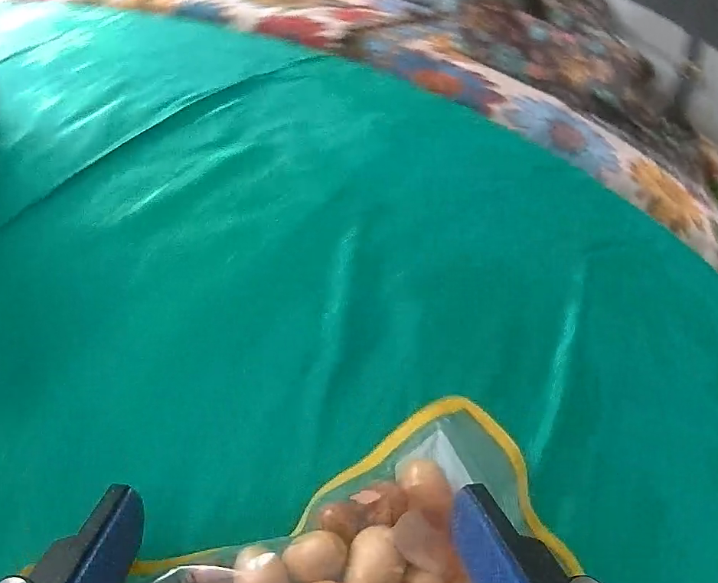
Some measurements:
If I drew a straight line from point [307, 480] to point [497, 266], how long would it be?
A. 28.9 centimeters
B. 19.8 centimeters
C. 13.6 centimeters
C
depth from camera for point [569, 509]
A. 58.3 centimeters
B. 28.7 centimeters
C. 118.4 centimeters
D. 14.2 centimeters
D
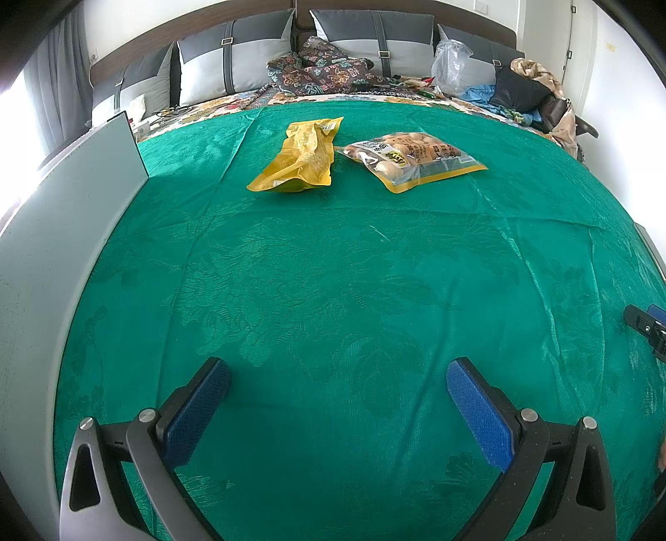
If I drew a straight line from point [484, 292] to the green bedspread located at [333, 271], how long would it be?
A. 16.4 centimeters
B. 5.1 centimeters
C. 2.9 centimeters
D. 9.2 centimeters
D
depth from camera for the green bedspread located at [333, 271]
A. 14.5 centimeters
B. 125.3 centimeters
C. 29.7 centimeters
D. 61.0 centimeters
A
